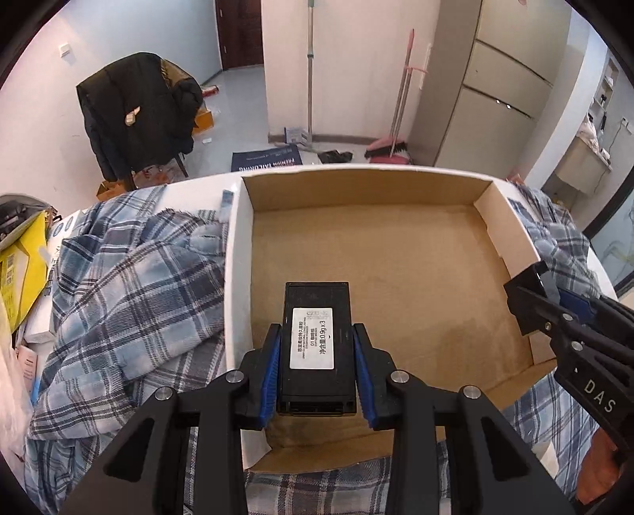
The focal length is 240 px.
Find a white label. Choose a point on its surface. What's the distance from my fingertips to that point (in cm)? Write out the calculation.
Where the fingertips would meet: at (316, 330), depth ≈ 13.1 cm
White label: at (311, 329), depth ≈ 10.8 cm
Ahead = object depth − fingertip depth = 10.8 − 13.1 = -2.3 cm
Right of the fingertips ≈ -0.2 cm
Down from the fingertips ≈ -0.7 cm
Straight-line distance = √(ahead² + right² + down²) = √((-2.3)² + (-0.2)² + (-0.7)²) = 2.4 cm
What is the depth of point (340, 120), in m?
1.33
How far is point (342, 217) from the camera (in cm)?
19.7
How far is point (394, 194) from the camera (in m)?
0.20
